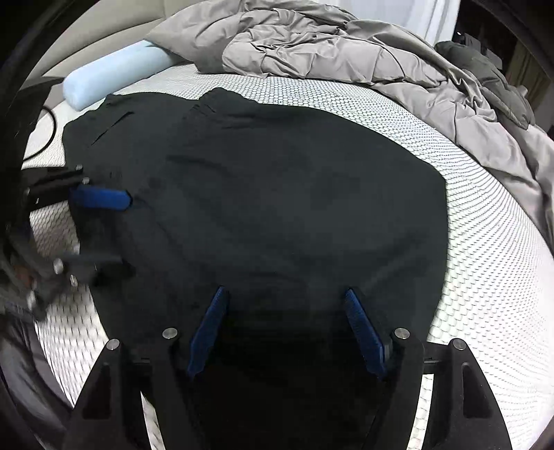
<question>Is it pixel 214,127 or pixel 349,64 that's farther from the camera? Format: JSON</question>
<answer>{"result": "pixel 349,64"}</answer>
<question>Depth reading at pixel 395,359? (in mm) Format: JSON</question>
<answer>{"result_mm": 64}</answer>
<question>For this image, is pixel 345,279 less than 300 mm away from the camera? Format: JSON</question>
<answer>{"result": true}</answer>
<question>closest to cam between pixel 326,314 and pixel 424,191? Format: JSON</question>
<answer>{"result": "pixel 326,314"}</answer>
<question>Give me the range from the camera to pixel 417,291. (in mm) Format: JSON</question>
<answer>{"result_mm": 128}</answer>
